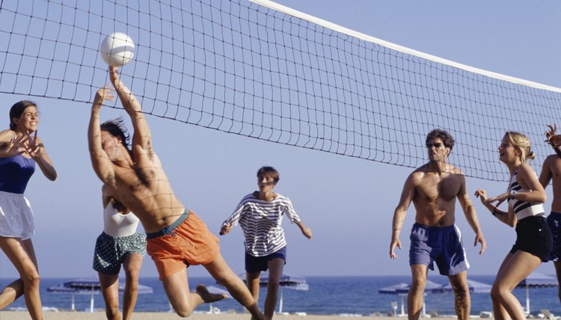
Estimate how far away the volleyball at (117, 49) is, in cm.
712.9
